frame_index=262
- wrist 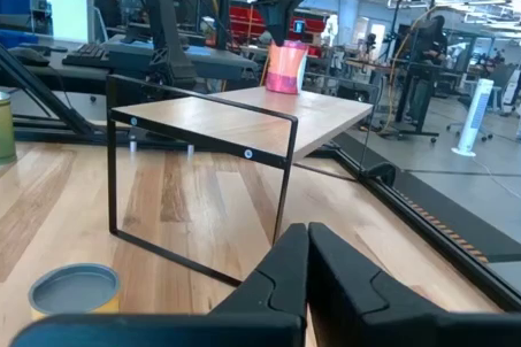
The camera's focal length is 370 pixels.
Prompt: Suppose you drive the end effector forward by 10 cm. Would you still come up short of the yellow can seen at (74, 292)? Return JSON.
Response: {"answer": true}

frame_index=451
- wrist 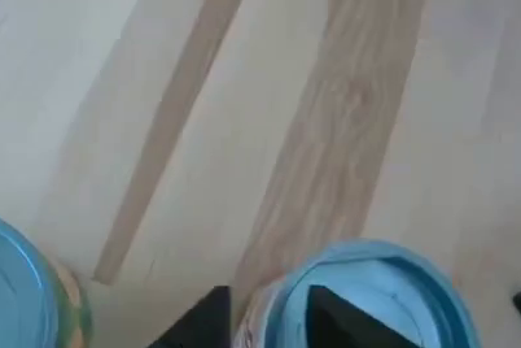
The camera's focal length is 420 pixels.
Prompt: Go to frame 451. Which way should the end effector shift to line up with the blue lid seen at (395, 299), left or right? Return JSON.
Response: {"answer": "right"}

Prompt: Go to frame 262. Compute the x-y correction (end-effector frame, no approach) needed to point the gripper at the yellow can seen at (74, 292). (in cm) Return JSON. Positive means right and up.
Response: {"right_cm": -16.8, "up_cm": -13.5}

